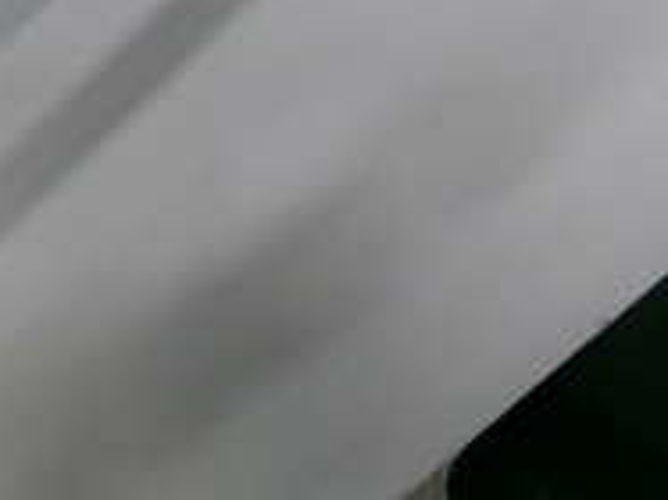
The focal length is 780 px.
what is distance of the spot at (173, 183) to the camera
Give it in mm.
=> About 133 millimetres.
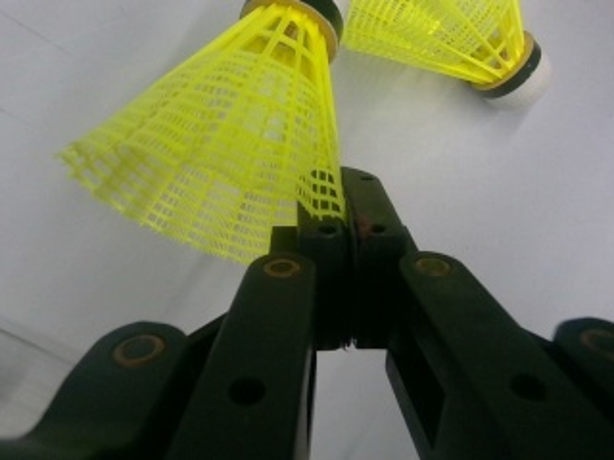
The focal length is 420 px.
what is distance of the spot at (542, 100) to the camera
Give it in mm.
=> About 186 millimetres.
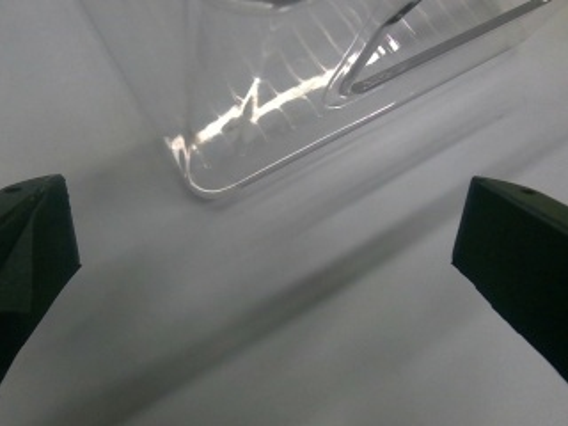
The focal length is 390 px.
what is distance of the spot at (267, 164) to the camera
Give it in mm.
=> About 124 millimetres.
